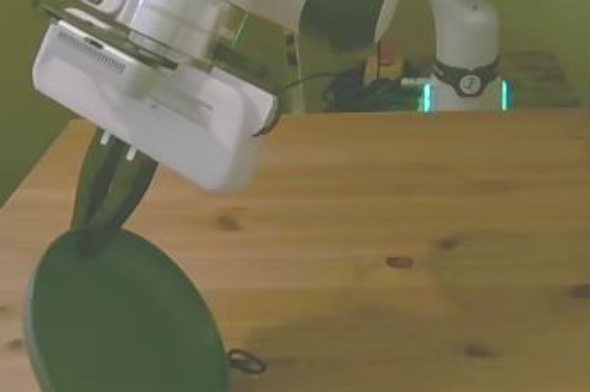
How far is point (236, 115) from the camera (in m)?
0.451
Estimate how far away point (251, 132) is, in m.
0.458
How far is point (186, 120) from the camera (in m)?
0.464
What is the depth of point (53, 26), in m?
0.503
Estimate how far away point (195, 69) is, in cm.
46.5
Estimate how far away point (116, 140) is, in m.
0.493
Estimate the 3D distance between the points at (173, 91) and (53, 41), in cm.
11.5
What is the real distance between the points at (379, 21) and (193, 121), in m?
0.172
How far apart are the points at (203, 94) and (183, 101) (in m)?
0.019
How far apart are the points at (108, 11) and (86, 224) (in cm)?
15.9
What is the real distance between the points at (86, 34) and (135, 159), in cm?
10.5
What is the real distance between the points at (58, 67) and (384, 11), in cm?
25.6
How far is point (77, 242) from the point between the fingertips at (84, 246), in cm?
1.2
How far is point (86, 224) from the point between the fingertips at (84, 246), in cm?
2.4
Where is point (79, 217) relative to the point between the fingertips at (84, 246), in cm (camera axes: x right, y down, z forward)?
0.1, -2.3, -1.1
